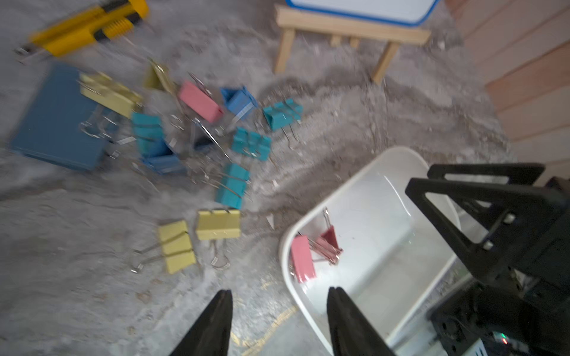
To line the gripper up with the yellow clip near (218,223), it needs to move 75 mm left.
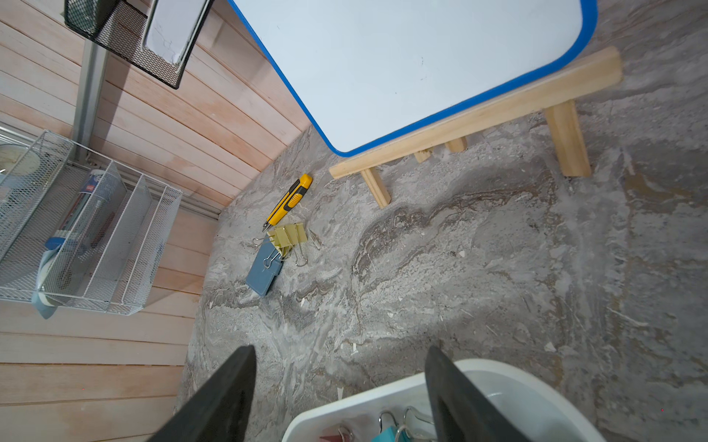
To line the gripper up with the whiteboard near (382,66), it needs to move 32 mm right.
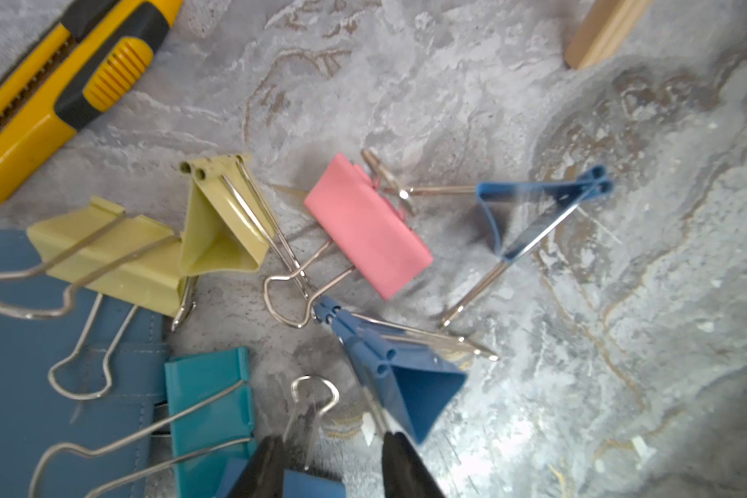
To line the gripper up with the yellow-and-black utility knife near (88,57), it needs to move 101 mm left.
